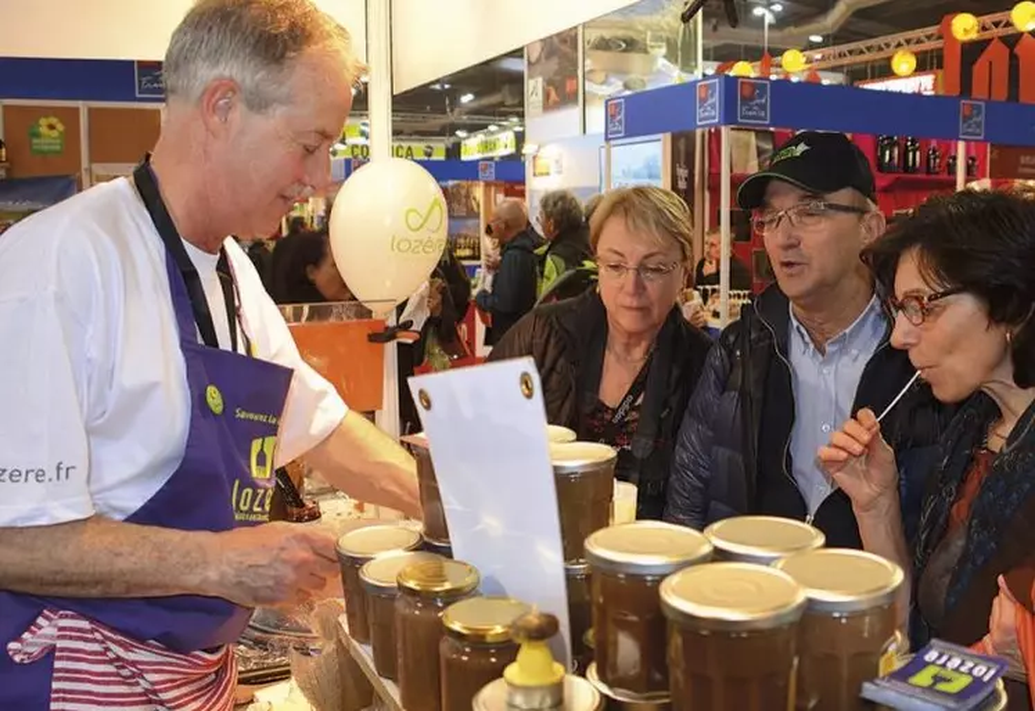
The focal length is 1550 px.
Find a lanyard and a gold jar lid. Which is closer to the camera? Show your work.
Lanyard: pixel (187, 265), depth ≈ 153.3 cm
Gold jar lid: pixel (732, 596), depth ≈ 109.1 cm
Comparison: 109.1 < 153.3
Answer: gold jar lid
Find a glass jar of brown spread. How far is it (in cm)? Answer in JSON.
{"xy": [636, 599], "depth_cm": 115.7}
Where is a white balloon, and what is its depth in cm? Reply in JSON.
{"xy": [388, 230], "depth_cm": 262.6}
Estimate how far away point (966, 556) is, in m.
1.64
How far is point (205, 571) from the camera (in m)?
1.40
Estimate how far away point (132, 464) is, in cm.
146.5
